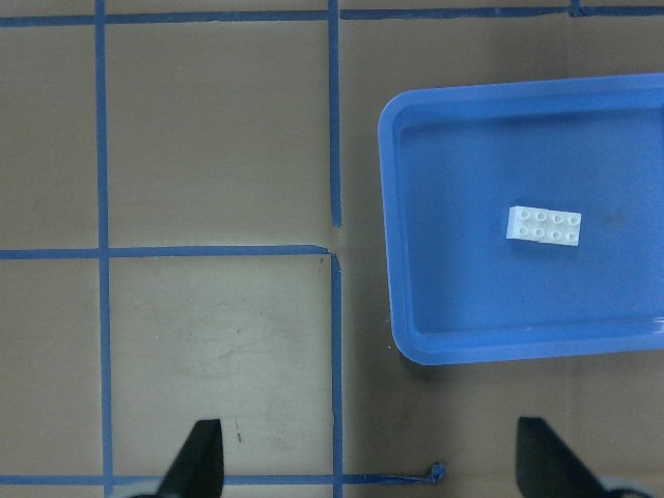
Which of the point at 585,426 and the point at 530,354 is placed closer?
the point at 530,354

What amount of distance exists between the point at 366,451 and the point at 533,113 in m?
0.376

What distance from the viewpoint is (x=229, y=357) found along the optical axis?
1.624 feet

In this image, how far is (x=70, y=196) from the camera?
0.483 meters

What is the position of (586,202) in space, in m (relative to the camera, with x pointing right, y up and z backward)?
(0.245, 0.045, -0.483)

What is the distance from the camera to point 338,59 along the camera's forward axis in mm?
468

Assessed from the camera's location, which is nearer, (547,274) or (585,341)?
(585,341)

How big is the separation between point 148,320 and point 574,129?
0.464m

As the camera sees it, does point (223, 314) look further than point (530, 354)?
Yes

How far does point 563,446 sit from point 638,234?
448mm

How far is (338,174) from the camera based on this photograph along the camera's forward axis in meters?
0.480

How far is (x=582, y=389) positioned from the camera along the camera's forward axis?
505mm

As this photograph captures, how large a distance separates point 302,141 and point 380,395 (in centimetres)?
26.7

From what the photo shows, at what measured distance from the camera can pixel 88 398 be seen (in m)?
0.501

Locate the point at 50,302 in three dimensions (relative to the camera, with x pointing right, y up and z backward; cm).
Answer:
(-29.5, -5.6, -49.3)

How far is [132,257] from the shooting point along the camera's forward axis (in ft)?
1.602

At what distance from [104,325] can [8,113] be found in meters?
0.228

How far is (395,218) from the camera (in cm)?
45.4

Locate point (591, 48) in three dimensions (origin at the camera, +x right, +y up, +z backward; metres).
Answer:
(0.242, 0.192, -0.466)

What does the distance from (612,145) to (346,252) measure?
28.2 centimetres

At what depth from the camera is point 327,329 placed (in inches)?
19.44
